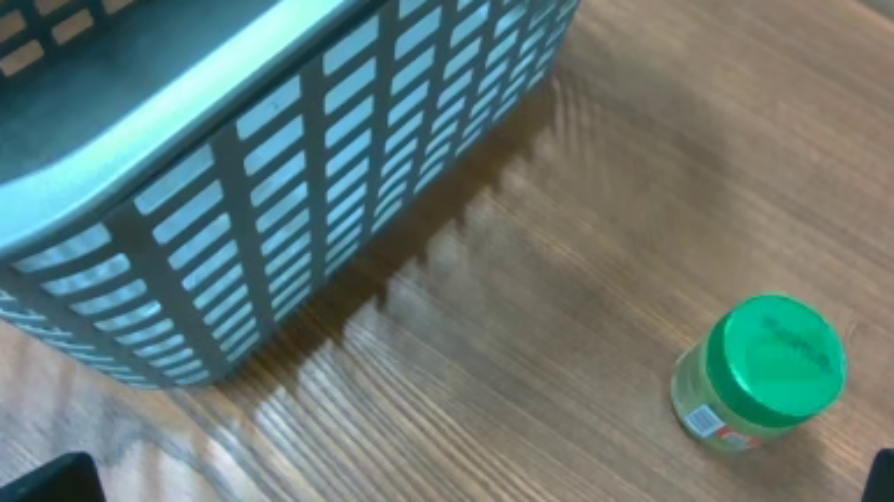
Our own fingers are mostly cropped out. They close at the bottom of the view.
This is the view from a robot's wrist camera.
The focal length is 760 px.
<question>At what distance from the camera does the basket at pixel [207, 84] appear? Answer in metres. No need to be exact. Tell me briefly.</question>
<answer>About 0.19 m from the camera.</answer>
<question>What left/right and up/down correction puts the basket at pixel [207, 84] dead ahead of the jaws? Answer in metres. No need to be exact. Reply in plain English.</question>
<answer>0.07 m to the left and 0.02 m up to line up with the basket at pixel [207, 84].</answer>
